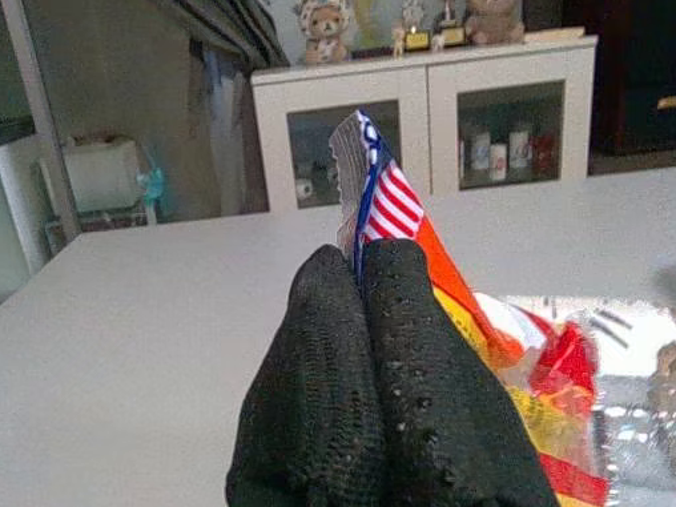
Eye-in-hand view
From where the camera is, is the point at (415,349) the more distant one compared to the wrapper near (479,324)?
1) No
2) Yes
1)
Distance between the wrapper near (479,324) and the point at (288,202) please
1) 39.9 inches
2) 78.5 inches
1)
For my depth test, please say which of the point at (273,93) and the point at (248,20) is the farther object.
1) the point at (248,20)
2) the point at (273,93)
1)
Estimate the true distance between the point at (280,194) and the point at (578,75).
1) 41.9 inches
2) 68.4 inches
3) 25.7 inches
3)
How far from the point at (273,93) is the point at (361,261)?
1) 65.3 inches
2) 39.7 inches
2)
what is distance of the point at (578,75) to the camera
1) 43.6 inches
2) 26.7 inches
1)
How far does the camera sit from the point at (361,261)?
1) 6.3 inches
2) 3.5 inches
2)
